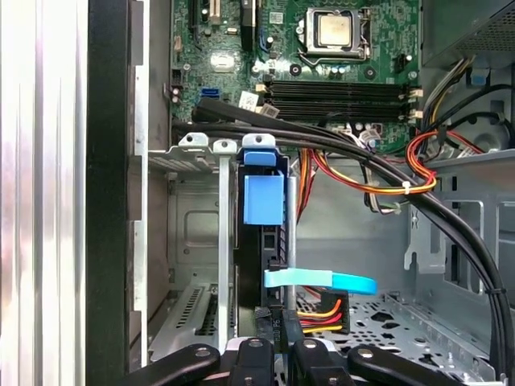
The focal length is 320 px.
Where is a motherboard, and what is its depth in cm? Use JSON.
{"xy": [317, 59], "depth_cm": 31.2}
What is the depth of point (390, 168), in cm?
24.7
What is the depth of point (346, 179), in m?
0.243
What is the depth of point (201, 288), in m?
0.299
